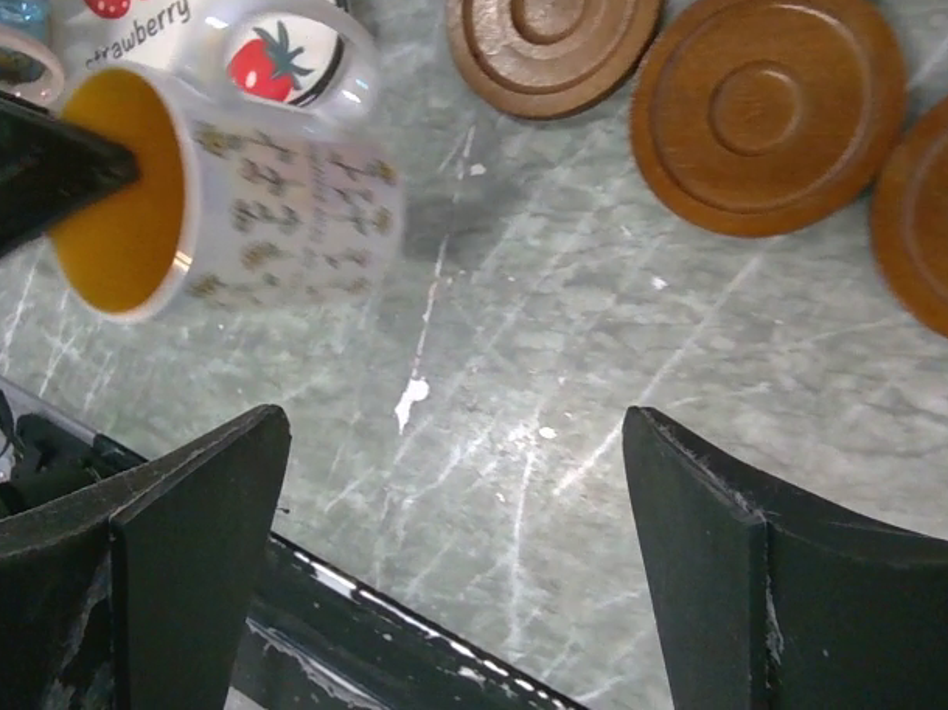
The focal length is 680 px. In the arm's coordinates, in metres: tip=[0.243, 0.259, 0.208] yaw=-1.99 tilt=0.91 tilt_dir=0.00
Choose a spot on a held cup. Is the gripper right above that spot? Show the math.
Held cup: pixel (227, 198)
Where the gripper would land: (661, 351)
Offset right in the picture ~ -0.099 m
Offset up in the picture ~ 0.059 m
Picture right, in the arm's axes = (cos(yaw), sin(yaw)) = (cos(-1.99), sin(-1.99)) = (-0.407, -0.913)
Picture up, in the arm's axes = (-sin(yaw), cos(yaw)) = (0.913, -0.407)
Move = offset right * picture right + offset up * picture up = -0.099 * (-0.407, -0.913) + 0.059 * (0.913, -0.407) = (0.094, 0.066) m
New position = tip + move = (0.243, 0.259) + (0.094, 0.066) = (0.337, 0.325) m
Length of the move = sqrt(0.094**2 + 0.066**2) = 0.115 m
Lined up (within 0.02 m)? 0.115 >= 0.02, so no
